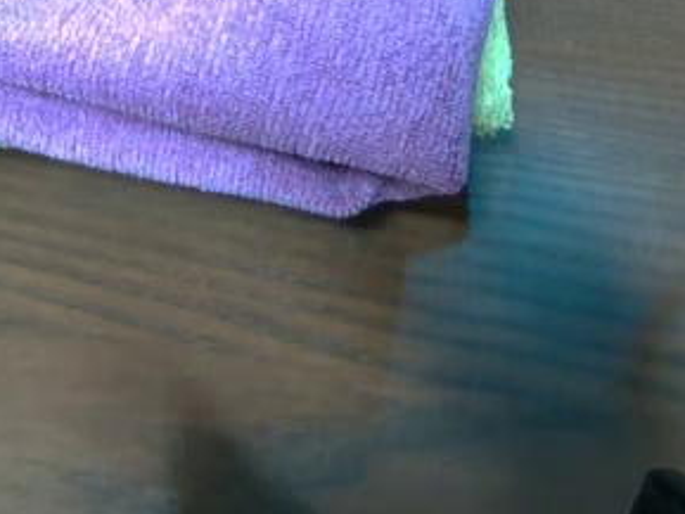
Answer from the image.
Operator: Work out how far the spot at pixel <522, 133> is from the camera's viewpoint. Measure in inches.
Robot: 8.6
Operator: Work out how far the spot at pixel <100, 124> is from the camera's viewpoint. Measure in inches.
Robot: 6.6
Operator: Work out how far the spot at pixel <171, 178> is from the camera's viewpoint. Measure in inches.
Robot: 7.1
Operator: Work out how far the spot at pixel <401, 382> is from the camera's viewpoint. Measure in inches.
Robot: 7.4
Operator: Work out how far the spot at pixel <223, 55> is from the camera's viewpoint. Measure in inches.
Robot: 5.8
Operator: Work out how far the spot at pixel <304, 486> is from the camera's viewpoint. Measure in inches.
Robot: 6.9
